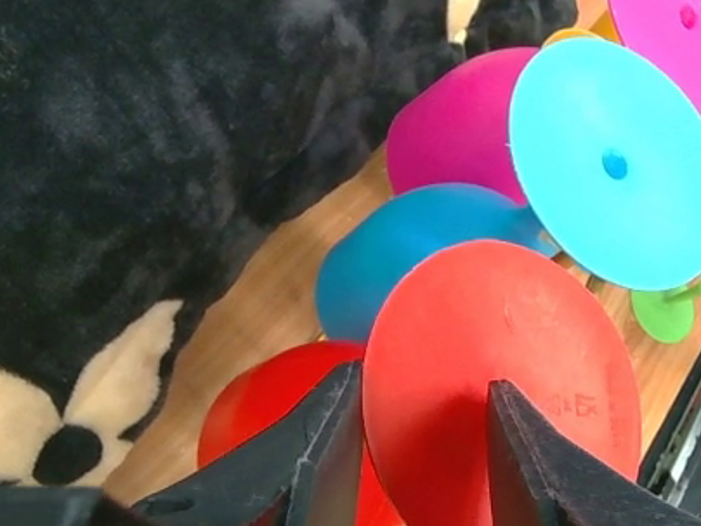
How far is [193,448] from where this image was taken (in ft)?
1.450

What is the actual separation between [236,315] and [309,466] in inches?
15.68

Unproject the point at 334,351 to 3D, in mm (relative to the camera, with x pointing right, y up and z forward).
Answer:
(-5, -31, 241)

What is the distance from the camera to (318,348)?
247mm

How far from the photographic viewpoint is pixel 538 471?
0.281 feet

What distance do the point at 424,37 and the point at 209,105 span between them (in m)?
0.178

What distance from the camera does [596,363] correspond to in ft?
0.508

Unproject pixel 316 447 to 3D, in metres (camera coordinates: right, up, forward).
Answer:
(-0.005, -0.026, 0.096)

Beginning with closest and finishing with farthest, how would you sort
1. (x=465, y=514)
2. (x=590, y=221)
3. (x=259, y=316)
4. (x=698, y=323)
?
(x=465, y=514) < (x=590, y=221) < (x=259, y=316) < (x=698, y=323)

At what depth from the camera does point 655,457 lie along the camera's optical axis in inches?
21.95

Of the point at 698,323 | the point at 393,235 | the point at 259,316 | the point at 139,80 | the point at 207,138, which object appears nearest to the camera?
the point at 393,235

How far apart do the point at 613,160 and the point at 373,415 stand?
0.104 meters

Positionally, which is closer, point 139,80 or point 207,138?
point 139,80

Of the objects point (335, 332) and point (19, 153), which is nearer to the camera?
point (19, 153)

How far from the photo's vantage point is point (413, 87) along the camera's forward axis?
17.30 inches

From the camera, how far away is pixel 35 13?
25.9 centimetres

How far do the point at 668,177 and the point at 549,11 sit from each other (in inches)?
14.01

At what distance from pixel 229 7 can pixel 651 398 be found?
47.3cm

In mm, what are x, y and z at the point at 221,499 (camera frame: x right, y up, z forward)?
(-14, -26, 76)

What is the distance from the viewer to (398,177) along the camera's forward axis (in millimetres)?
330

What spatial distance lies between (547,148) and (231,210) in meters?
0.207

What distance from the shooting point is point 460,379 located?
143 millimetres
